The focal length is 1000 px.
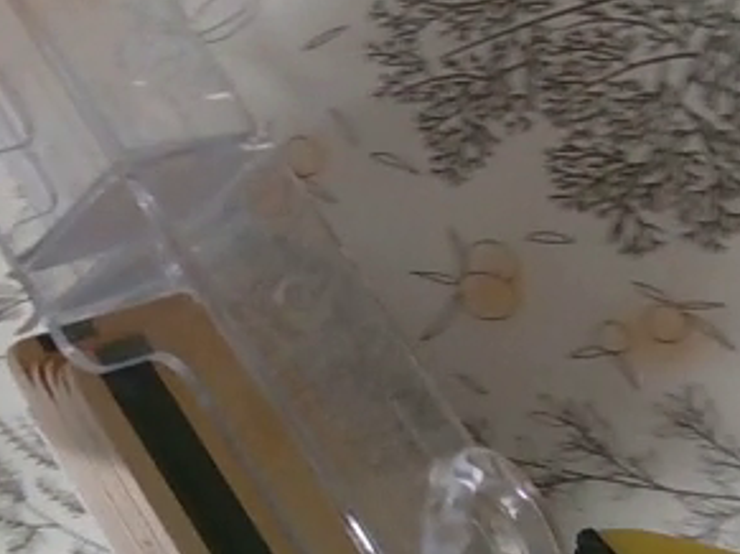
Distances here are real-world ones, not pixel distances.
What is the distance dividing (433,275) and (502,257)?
14 mm

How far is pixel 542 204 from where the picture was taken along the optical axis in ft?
0.57

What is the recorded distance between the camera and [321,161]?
0.19 meters

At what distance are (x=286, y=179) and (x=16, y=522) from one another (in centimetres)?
13.8

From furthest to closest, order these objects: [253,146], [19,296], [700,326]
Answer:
[19,296] → [253,146] → [700,326]

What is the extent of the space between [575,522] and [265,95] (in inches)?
3.86

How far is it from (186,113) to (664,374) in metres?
0.10

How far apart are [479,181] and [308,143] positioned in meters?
0.04

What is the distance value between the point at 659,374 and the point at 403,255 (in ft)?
0.16

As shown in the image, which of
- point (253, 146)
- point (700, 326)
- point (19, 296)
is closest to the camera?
point (700, 326)

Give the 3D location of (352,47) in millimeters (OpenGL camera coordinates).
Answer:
(-3, 42, -182)

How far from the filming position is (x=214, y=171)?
0.19m

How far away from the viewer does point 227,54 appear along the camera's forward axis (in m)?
0.19

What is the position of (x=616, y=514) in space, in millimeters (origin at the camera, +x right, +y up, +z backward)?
(43, -41, -184)

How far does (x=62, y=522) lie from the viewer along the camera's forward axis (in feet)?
0.85

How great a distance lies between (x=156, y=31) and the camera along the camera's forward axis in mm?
196

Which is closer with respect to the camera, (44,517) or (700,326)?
(700,326)

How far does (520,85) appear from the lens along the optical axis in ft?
0.56

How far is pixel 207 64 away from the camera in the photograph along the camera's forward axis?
197 mm

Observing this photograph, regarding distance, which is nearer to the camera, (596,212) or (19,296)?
(596,212)

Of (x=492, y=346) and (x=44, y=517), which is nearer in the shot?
(x=492, y=346)

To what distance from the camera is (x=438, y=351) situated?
192 mm

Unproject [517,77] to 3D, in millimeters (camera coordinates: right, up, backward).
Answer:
(24, 34, -170)
